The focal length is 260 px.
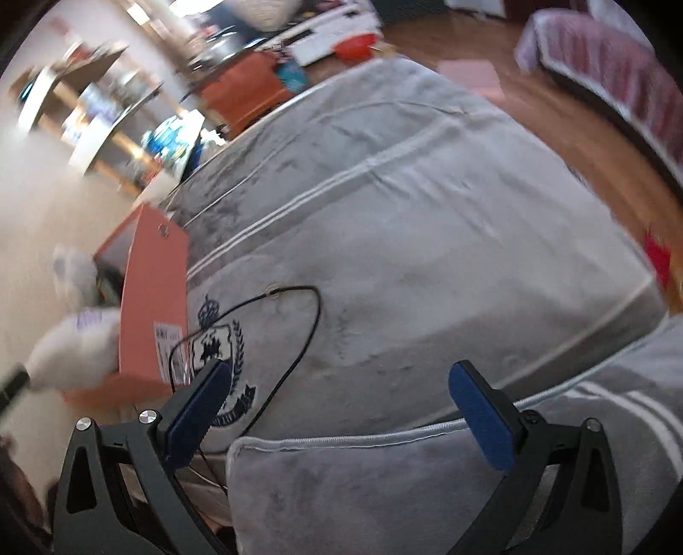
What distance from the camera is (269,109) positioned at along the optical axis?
1095 millimetres

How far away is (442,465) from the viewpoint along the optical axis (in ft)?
0.445

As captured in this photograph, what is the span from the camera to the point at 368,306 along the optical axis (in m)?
0.238

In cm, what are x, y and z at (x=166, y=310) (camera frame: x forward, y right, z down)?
(31.0, -23.9, 3.8)

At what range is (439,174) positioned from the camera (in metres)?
0.248

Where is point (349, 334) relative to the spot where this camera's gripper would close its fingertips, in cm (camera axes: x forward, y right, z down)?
(10.7, 1.1, 1.0)

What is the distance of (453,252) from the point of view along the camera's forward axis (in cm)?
21.8

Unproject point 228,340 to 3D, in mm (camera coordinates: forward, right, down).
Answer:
(294, -132, 70)

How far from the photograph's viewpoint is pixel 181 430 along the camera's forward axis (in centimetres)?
6.3

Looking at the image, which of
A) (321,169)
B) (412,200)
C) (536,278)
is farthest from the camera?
(321,169)

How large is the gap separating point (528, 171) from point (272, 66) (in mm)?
1296

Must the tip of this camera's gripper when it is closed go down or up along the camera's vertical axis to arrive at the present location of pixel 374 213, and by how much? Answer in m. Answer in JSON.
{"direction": "up", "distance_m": 0.110}

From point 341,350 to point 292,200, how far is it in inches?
8.09

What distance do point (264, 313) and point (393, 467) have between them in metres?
0.206

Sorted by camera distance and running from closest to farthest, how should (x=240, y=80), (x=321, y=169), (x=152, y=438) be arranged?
1. (x=152, y=438)
2. (x=321, y=169)
3. (x=240, y=80)

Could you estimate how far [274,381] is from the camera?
252mm

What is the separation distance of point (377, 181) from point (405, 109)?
0.450ft

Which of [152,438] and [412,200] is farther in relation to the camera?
[412,200]

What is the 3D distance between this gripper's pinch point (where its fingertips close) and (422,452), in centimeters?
10.1

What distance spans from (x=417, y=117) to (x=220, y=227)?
33.3 centimetres

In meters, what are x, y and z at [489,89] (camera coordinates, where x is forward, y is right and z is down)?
(0.458, 0.401, -0.509)

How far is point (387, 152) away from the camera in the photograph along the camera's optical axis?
0.289 m

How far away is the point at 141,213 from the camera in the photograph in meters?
0.302

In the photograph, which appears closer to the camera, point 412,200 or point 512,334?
point 512,334

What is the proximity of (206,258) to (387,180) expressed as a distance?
0.932 feet

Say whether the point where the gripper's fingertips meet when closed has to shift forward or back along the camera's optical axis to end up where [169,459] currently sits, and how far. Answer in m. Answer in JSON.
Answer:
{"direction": "back", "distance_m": 0.076}

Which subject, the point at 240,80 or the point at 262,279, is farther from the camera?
the point at 240,80
